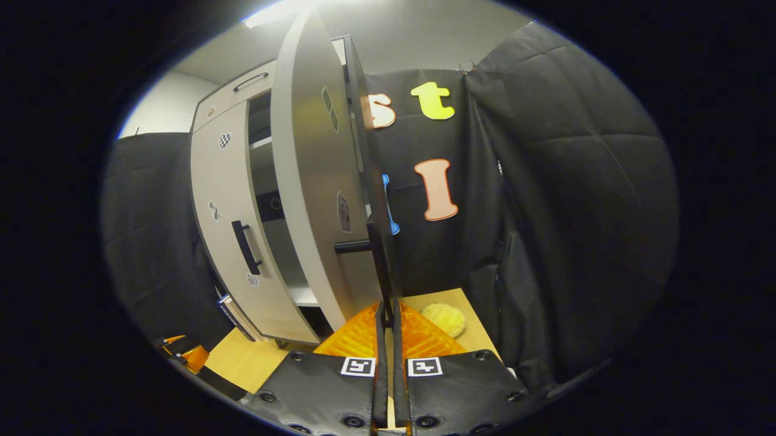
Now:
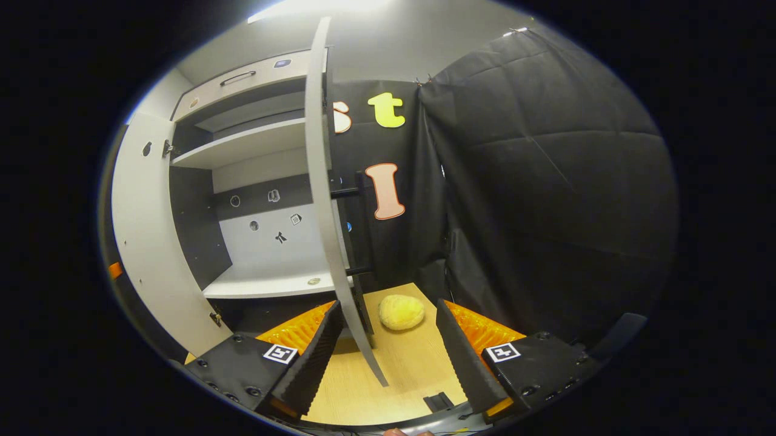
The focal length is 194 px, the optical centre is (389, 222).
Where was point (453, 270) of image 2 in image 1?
[504, 277]
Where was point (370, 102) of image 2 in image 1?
[413, 92]
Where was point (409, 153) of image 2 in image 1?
[462, 148]
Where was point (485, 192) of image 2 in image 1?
[544, 196]
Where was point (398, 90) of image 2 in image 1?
[442, 79]
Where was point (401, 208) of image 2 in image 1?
[454, 209]
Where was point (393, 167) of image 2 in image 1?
[444, 163]
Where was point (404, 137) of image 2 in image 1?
[455, 130]
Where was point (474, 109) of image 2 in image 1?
[528, 99]
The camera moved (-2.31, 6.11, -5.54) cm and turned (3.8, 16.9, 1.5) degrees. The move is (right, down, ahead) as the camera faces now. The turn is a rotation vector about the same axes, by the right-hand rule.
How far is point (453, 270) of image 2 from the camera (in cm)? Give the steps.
Match in image 1: (504, 277)
Lens distortion: too large to triangulate
Depth ≈ 98.6 cm
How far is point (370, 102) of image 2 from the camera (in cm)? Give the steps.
Match in image 1: (413, 92)
Lens distortion: too large to triangulate
Depth ≈ 81.1 cm
